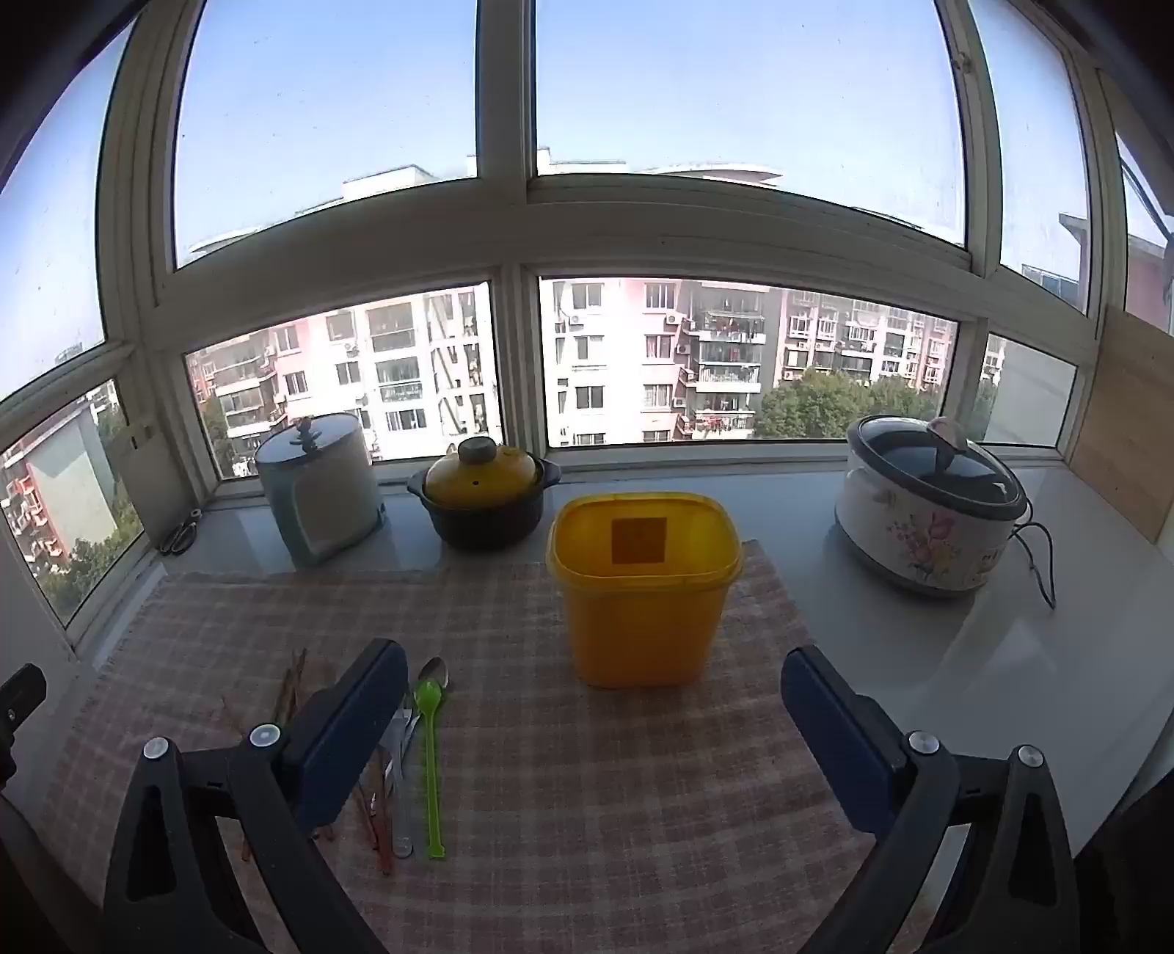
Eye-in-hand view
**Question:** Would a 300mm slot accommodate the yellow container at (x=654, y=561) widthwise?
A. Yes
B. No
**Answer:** A.

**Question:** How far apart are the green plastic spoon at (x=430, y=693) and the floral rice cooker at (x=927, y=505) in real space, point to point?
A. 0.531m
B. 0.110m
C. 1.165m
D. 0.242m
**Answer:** A.

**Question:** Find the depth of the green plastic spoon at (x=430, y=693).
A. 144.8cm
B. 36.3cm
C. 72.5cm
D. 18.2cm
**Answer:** B.

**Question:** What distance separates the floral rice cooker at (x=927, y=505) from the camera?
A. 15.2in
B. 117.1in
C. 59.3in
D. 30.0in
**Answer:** A.

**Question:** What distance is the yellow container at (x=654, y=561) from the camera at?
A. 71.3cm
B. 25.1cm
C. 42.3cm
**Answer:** C.

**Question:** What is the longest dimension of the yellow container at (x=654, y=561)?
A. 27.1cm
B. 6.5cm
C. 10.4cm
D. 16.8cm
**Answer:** D.

